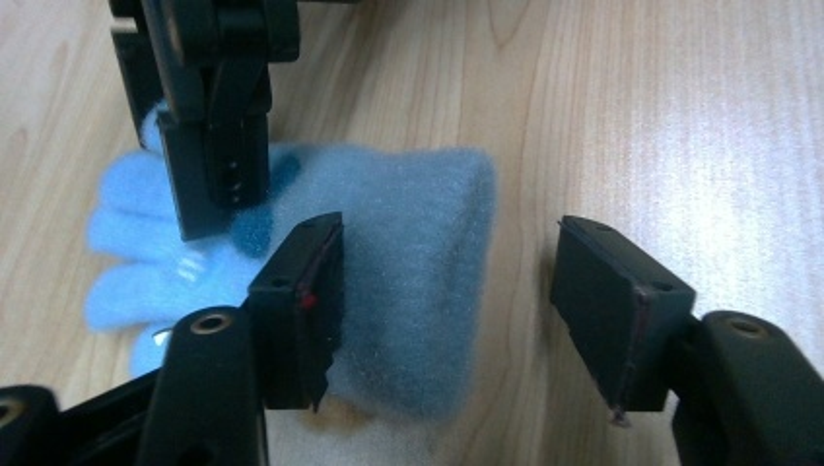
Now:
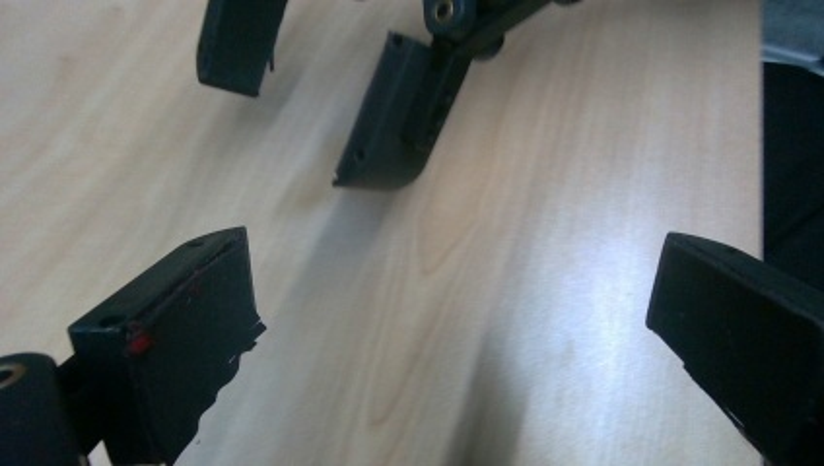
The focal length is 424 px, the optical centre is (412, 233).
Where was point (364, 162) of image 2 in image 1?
moved
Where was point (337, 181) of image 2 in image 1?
moved
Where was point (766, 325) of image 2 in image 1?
on the gripper
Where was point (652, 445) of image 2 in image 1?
out of view
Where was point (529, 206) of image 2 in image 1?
hidden
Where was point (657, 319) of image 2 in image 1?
on the gripper
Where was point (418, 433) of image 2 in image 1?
out of view
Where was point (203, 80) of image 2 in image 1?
moved
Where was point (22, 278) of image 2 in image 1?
out of view
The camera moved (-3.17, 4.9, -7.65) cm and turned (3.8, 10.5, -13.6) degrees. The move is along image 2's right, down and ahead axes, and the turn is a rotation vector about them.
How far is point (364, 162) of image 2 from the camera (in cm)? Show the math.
Match in image 1: it moved, so can't triangulate
Depth by eye ≈ 10.6 cm
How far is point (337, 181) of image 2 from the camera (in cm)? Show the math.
Match in image 1: it moved, so can't triangulate
Depth by eye ≈ 11.1 cm
